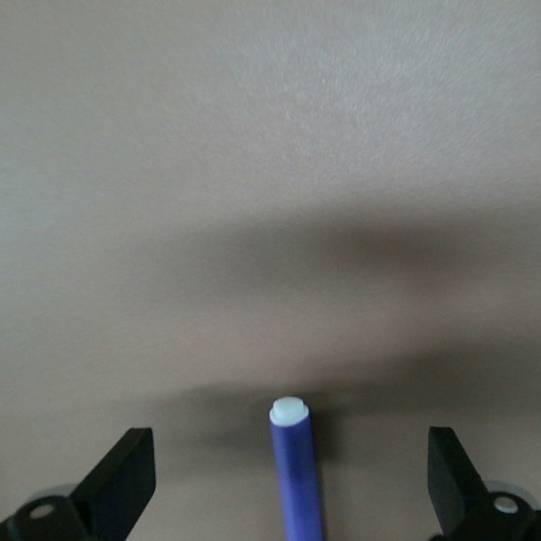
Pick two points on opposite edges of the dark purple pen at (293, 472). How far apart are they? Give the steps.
True span ≈ 1.6 cm
Edges: (278, 475), (318, 469)
Span in pixels = √((318 − 278)² + (475 − 469)²) = 40 px
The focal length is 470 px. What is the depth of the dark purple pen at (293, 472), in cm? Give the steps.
Distance = focal length × true span / span in pixels = 470 × 1.6 / 40 = 18.8 cm
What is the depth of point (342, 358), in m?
0.177
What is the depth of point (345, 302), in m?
0.172
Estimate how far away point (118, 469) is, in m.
0.124
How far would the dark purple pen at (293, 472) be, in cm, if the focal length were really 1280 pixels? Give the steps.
Distance = focal length × true span / span in pixels = 1280 × 1.6 / 40 = 51.2 cm
